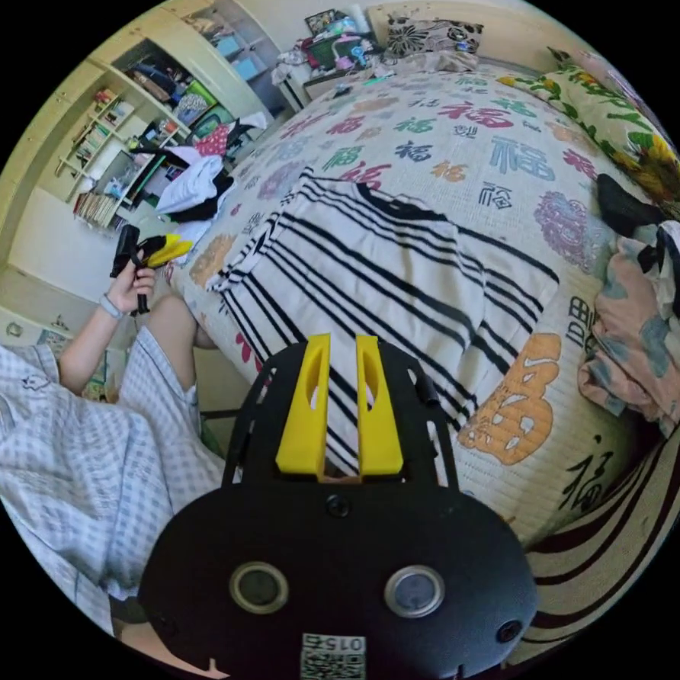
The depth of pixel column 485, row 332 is 0.241 meters.
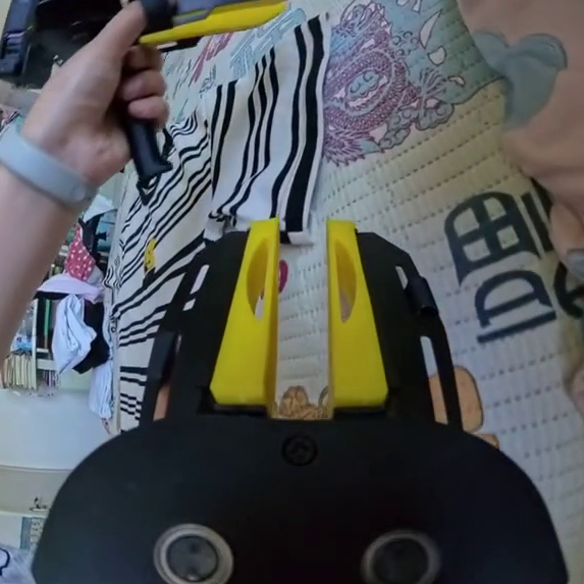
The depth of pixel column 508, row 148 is 0.118 meters.
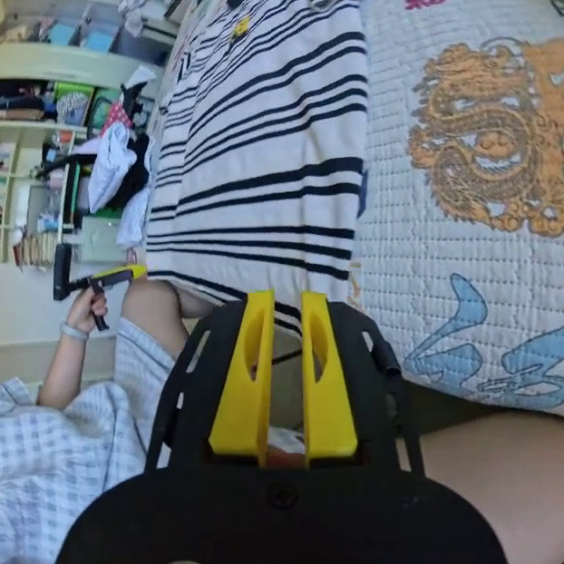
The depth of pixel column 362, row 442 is 0.057 meters.
